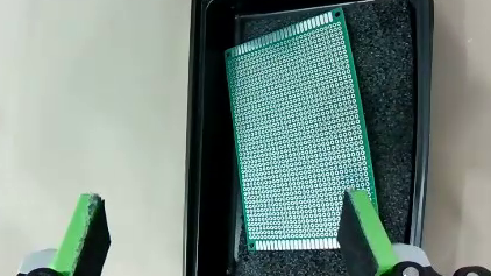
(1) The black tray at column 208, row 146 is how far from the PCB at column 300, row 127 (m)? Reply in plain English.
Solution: 0.055 m
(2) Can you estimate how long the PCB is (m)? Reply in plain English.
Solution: Roughly 0.119 m.
